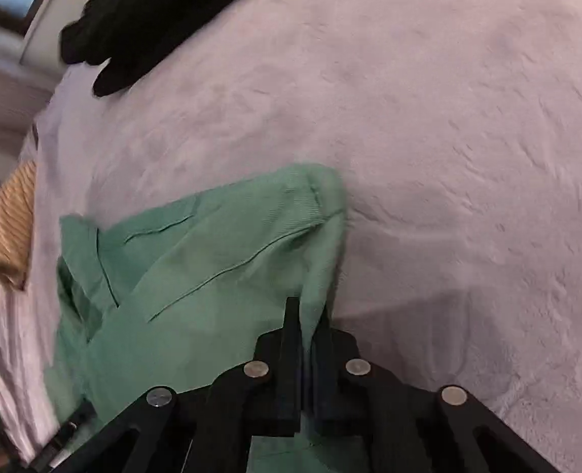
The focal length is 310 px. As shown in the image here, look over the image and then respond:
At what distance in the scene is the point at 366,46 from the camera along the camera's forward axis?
12.1cm

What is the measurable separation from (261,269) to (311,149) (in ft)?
0.176

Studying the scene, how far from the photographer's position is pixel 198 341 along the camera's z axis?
0.133 m

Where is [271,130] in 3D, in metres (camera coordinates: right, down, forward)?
(-0.009, -0.051, 0.145)

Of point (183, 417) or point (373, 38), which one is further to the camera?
point (373, 38)

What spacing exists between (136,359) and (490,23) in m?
0.247

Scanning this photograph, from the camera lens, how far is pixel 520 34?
0.075 meters

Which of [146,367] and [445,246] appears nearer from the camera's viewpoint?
[445,246]

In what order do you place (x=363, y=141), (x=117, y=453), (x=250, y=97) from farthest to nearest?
(x=250, y=97)
(x=363, y=141)
(x=117, y=453)

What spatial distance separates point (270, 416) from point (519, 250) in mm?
83

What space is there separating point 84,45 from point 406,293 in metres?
0.323

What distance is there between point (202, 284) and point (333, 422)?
0.090 meters

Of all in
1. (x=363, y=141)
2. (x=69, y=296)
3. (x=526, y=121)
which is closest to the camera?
(x=526, y=121)

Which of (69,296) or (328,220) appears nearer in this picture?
(328,220)

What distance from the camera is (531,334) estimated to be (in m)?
0.070

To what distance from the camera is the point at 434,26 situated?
0.326 ft

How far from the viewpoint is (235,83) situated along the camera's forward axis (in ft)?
0.573

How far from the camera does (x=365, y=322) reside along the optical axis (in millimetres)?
104

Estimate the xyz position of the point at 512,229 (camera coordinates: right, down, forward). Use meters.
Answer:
(0.067, -0.002, 0.078)

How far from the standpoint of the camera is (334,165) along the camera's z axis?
4.75 inches

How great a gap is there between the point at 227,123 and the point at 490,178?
13.9cm

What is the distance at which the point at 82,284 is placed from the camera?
0.206m

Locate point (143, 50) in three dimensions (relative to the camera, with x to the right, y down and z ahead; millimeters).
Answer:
(-155, -190, 256)
